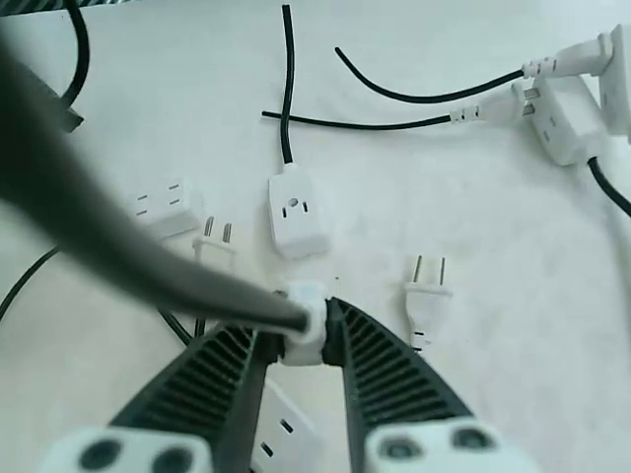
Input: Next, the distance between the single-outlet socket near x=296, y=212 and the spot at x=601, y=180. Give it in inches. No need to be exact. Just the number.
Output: 6
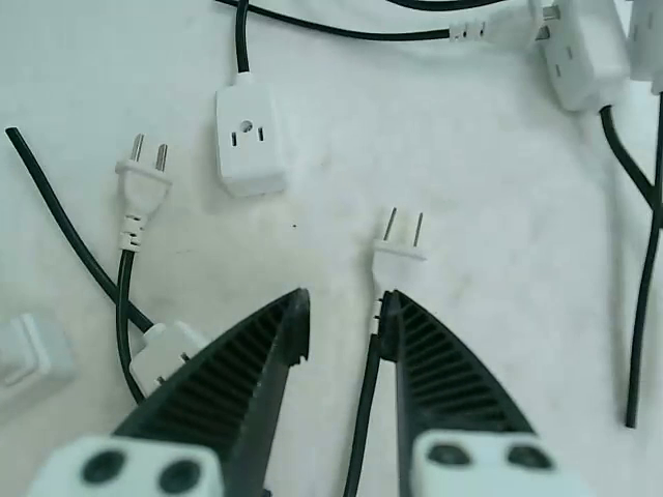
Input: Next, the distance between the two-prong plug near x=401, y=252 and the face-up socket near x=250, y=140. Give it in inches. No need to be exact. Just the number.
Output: 3
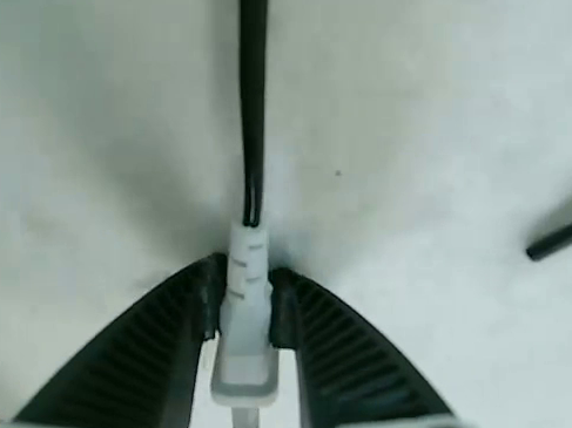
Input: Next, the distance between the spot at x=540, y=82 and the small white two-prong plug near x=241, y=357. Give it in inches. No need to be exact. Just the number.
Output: 3
